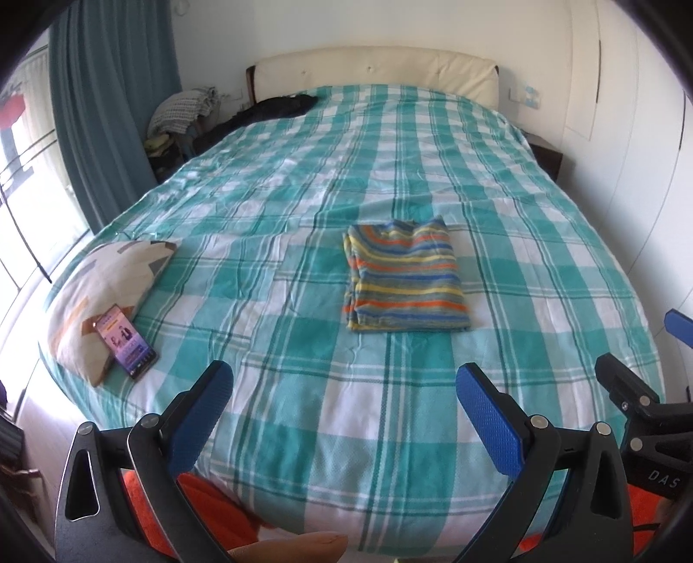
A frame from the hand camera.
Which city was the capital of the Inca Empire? Cusco was the capital of the Inca Empire.
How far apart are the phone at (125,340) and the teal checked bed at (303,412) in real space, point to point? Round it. Approximately 36 cm.
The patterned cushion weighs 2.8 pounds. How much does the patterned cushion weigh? The patterned cushion weighs 2.8 pounds.
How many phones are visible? One
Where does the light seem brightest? At the window on the left.
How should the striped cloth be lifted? Pinch the folded layers together gently.
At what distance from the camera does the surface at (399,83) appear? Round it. Approximately 124 cm.
